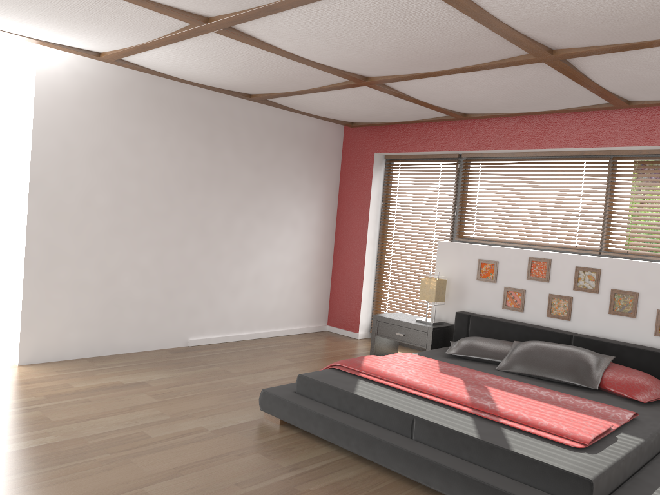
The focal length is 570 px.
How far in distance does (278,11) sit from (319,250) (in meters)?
3.87

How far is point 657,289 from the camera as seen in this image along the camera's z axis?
4.31 metres

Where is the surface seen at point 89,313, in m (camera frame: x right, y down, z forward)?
(-2.00, 0.55, 4.74)

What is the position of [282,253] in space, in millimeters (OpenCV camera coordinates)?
(-515, 67, 6212)

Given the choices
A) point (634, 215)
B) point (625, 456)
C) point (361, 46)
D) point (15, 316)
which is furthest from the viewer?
point (634, 215)

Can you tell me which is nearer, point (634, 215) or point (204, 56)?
point (204, 56)

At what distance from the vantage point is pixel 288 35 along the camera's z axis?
3.31 metres

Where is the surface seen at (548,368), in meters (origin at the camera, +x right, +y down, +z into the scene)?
(1.54, 0.86, 4.03)

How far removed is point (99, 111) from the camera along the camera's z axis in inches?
183

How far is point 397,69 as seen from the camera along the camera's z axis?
3825 mm

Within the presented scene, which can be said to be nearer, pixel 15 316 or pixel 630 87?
pixel 630 87

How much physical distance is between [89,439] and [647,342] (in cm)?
394

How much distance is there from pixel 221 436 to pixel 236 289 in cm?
259

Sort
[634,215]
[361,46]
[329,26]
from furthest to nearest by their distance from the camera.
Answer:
[634,215]
[361,46]
[329,26]

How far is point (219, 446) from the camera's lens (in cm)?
319

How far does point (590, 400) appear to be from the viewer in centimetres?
347

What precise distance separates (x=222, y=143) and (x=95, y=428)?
3048mm

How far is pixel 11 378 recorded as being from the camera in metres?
4.07

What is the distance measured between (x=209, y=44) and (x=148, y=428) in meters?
2.40

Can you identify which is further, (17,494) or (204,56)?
(204,56)

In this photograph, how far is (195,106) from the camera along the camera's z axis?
208 inches

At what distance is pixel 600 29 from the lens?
2.77m

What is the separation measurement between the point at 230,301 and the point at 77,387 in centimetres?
199
